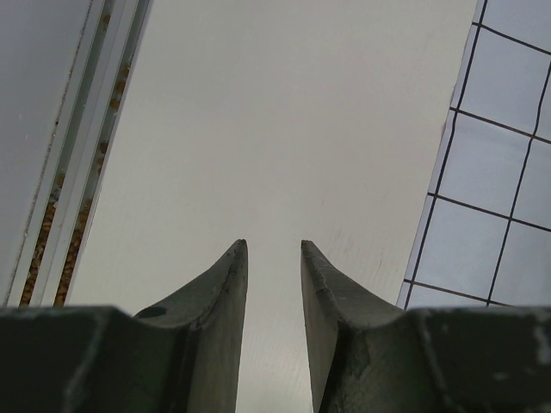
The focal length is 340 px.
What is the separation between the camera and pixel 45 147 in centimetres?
30.1

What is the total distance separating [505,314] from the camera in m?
0.034

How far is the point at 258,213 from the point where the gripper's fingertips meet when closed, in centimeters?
13.9

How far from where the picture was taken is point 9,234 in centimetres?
29.1

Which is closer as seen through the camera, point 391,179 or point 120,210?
point 120,210

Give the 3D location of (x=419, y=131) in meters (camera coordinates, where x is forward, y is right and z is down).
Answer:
(0.304, 0.129, -0.069)

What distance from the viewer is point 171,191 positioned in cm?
27.7

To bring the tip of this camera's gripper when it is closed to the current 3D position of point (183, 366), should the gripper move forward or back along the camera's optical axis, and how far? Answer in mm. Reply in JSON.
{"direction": "back", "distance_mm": 94}

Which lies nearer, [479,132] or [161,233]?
[161,233]

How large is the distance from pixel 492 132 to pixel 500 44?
8.4cm

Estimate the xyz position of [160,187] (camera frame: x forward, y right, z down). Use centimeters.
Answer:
(27.6, -9.7, -1.6)

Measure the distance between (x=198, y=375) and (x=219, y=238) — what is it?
22.6 cm

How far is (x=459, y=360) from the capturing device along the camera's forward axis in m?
0.031

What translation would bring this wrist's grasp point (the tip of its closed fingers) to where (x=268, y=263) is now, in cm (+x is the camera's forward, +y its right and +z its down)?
(14.0, -0.6, 3.0)

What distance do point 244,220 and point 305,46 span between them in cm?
15.9

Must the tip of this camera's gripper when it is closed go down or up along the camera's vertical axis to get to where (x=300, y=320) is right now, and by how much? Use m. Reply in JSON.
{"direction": "down", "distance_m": 0.081}

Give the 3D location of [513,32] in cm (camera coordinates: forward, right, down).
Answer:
(31.3, 22.2, -16.5)

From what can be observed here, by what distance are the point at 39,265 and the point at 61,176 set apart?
0.276 feet

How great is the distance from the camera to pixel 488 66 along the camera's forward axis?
0.311 meters

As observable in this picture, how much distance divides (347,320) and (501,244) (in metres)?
0.326

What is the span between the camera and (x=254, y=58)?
0.926 feet

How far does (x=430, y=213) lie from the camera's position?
308 mm

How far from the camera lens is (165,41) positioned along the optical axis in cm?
27.2

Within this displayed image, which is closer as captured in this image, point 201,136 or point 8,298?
point 201,136

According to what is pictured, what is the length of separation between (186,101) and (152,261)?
136 millimetres
